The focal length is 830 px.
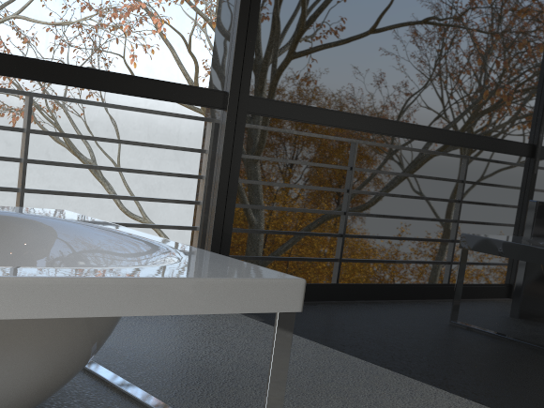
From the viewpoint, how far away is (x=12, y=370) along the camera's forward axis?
1.87m

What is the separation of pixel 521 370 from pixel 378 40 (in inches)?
57.1

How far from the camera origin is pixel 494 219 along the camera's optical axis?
3043 millimetres

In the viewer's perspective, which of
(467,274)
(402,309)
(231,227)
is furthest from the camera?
(231,227)

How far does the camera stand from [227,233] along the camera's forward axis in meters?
4.23

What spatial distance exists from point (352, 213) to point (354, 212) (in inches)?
0.5

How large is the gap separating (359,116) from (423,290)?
799mm

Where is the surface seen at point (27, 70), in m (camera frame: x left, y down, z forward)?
(1.04, -0.57, 3.50)

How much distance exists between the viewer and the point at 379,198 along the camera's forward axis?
3462 mm

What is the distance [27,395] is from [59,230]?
0.78m

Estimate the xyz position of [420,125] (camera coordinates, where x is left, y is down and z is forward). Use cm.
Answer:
(-58, -30, 333)

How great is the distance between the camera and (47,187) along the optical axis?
5.31 m

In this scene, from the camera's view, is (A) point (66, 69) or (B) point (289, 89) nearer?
(A) point (66, 69)

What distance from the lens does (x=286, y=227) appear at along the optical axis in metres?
3.88

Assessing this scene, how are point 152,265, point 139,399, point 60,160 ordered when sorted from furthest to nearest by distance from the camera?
point 60,160 > point 139,399 > point 152,265

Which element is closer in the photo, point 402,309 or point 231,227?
point 402,309

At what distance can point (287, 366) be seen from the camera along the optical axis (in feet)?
6.73

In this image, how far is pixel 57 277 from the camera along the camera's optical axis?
63.9 inches

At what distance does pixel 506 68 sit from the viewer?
3.05 metres

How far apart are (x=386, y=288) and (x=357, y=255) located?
21 cm

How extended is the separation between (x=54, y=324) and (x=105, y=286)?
26 centimetres

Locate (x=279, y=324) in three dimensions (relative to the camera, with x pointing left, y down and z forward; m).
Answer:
(-0.02, 0.29, 2.02)

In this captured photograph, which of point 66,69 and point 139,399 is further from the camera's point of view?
point 66,69
